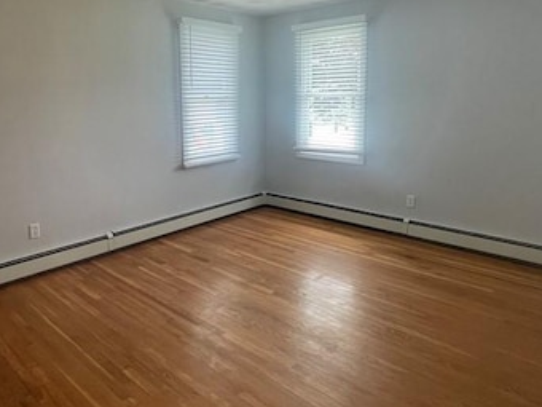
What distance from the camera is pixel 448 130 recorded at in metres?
3.82

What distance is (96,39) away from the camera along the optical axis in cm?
326

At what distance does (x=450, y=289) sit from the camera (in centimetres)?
320

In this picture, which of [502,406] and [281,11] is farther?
[281,11]

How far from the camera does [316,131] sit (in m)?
4.72

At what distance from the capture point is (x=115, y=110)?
140 inches

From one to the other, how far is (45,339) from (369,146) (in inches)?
129

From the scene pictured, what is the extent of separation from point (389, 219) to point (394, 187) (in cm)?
32

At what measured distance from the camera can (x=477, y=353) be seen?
2509mm

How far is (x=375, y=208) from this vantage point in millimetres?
4429

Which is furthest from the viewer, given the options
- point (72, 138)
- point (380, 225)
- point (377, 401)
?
point (380, 225)

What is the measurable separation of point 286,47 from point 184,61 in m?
1.32

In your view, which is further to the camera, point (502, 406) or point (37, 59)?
point (37, 59)

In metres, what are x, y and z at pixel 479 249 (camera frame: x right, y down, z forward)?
(1.75, 0.35, 3.89)

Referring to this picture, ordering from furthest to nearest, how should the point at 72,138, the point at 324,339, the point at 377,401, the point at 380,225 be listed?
the point at 380,225, the point at 72,138, the point at 324,339, the point at 377,401

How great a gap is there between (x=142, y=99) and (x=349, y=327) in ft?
8.53

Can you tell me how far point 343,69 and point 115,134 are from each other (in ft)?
7.89

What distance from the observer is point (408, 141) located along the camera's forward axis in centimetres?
407

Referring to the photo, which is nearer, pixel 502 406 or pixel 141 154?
pixel 502 406

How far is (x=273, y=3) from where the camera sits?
4.10 m

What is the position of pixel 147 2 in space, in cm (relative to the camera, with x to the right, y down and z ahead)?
(-115, -187, 355)

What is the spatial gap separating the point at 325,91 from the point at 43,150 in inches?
113

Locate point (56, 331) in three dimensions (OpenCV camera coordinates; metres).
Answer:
(-1.31, 0.76, 2.56)
